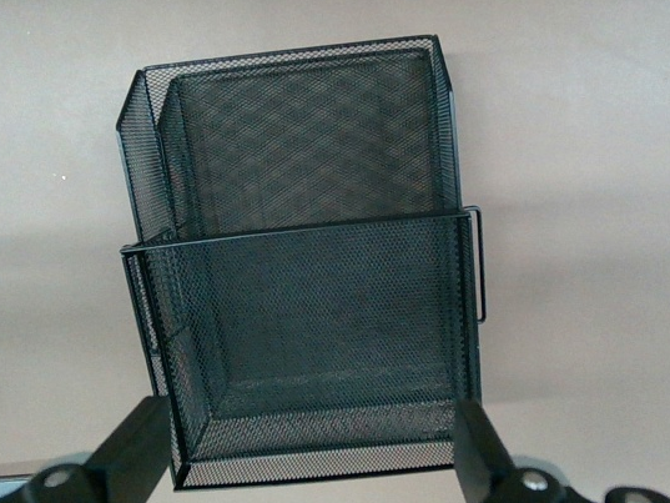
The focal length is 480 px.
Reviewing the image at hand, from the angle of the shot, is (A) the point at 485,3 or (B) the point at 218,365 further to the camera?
(B) the point at 218,365

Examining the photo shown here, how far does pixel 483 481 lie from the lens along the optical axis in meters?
0.12

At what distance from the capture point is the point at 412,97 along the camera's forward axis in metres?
0.46

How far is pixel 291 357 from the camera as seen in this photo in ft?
1.69

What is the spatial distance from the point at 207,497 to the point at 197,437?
0.18 m

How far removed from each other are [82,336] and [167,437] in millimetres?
438

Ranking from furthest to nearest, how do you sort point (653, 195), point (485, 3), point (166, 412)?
1. point (653, 195)
2. point (485, 3)
3. point (166, 412)

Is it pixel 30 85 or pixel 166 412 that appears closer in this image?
pixel 166 412

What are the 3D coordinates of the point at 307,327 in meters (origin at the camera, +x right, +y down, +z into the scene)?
(-0.028, 0.079, 0.508)

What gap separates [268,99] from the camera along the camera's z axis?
46.0 centimetres

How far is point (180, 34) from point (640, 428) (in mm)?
634

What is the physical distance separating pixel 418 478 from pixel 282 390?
0.629ft

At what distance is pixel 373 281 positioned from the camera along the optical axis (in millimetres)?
495

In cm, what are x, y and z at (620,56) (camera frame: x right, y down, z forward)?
(26.9, -18.3, 43.7)

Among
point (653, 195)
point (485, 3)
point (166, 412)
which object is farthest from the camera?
point (653, 195)

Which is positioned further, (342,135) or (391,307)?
(391,307)

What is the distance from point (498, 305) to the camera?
1.643ft

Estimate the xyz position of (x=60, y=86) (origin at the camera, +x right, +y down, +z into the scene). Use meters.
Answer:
(-0.267, -0.160, 0.468)

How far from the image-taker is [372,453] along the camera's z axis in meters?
0.40

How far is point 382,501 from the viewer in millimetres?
562

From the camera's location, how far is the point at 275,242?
490mm

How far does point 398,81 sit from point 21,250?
0.42m

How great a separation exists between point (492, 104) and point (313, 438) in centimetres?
34.8
